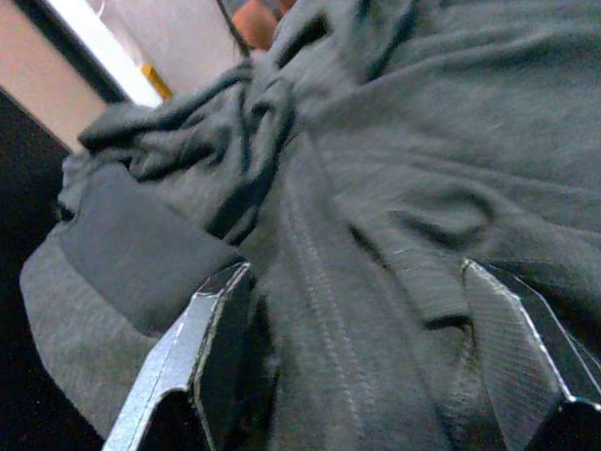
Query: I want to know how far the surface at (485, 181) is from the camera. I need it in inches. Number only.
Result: 4.5
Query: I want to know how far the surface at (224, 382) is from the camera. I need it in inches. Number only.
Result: 3.2
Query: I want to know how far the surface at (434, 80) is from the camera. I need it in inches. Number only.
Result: 5.6
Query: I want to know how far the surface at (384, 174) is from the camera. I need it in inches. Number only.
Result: 5.1
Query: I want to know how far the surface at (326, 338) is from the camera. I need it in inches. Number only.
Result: 4.0
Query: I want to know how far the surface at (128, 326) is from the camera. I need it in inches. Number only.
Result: 4.7
